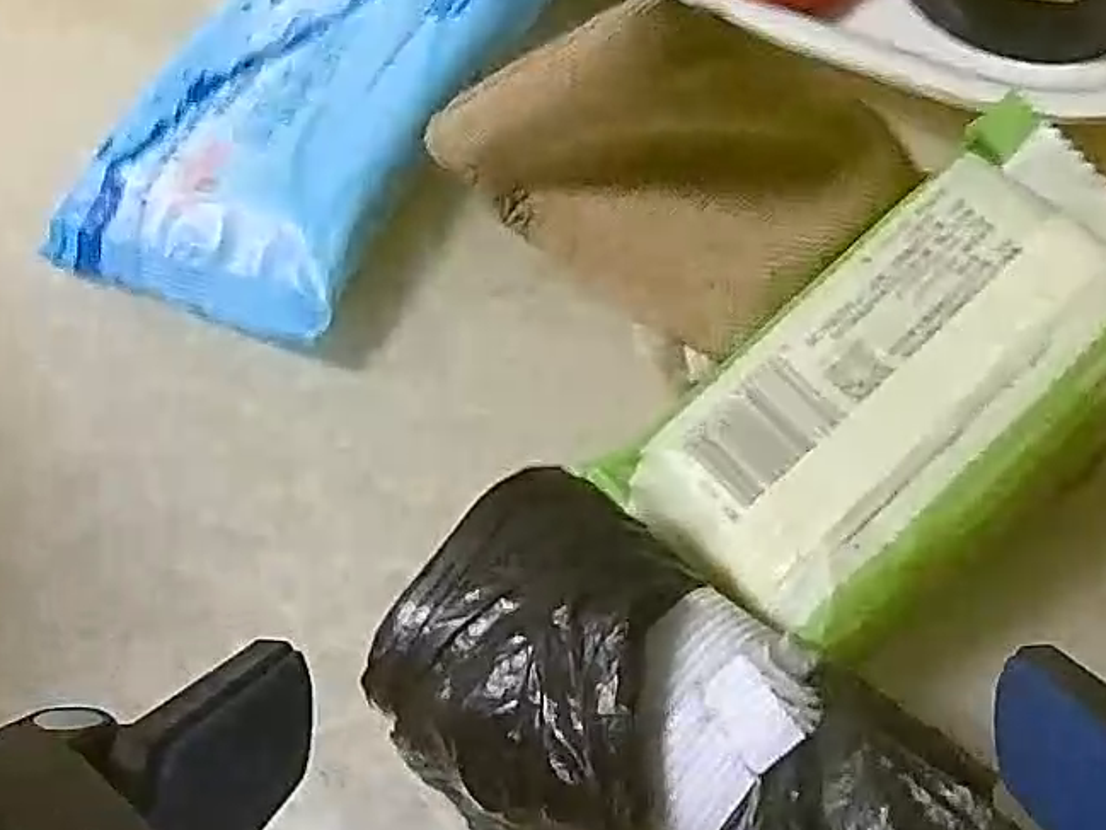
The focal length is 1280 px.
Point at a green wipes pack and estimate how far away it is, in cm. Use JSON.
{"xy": [955, 367], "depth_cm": 20.2}
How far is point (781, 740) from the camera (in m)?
0.160
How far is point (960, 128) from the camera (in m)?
0.279
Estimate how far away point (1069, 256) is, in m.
0.204
